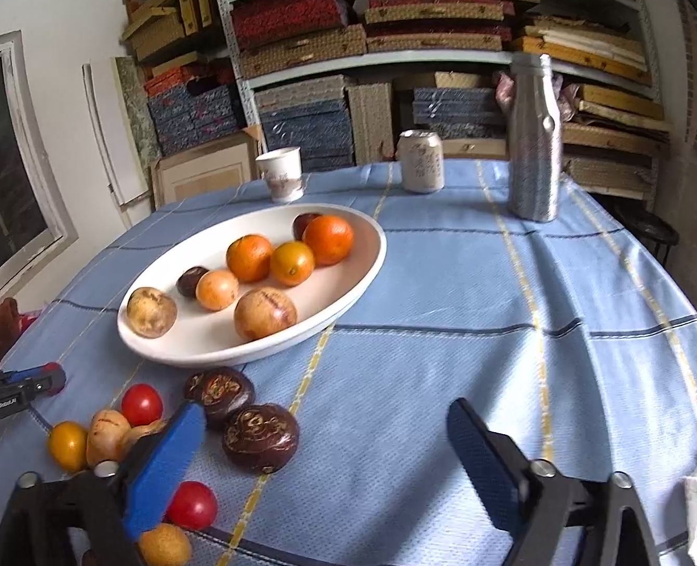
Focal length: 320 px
Estimate depth: pixel (229, 417). (in mm)
162 mm
Need to know the nearer one: pixel (208, 298) or pixel (244, 160).
Pixel (208, 298)
Pixel (263, 69): less than 500 mm from camera? (Y/N)
N
Pixel (374, 175) or pixel (321, 267): which one is nearer the camera?
Pixel (321, 267)
